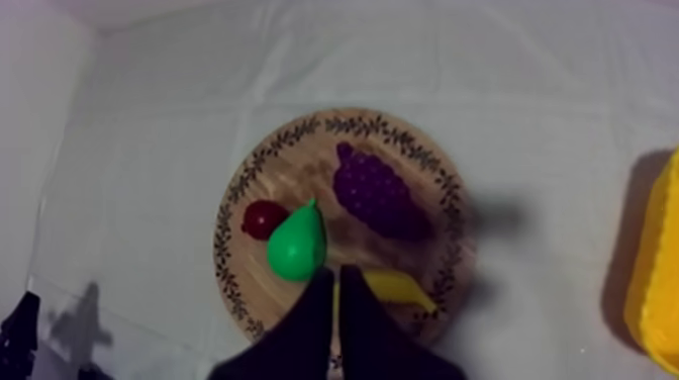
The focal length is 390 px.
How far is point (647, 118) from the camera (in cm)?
35.2
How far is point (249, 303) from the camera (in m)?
0.43
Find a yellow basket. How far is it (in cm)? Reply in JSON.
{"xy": [652, 305], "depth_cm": 23.3}
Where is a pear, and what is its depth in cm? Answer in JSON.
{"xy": [295, 247], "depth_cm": 38.4}
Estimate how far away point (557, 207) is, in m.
0.37
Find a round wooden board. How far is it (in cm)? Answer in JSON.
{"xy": [286, 171], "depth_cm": 46.2}
